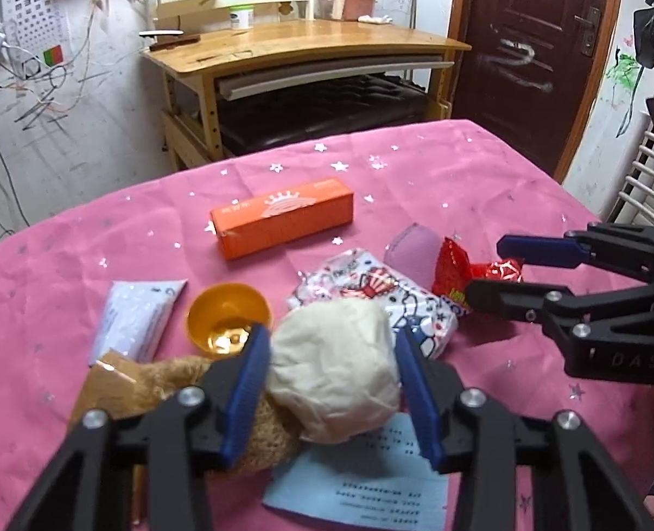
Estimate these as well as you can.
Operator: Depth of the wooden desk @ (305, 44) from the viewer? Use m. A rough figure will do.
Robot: ~0.74 metres.
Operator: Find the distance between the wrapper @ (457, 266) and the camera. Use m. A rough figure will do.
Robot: ~0.17 metres.
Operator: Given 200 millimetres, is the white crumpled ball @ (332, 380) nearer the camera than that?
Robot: Yes.
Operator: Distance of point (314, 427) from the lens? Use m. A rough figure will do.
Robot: ~0.10 metres.
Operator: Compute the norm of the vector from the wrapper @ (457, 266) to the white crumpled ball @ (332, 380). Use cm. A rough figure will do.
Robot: ~10 centimetres.
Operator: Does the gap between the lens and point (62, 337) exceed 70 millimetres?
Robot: Yes.
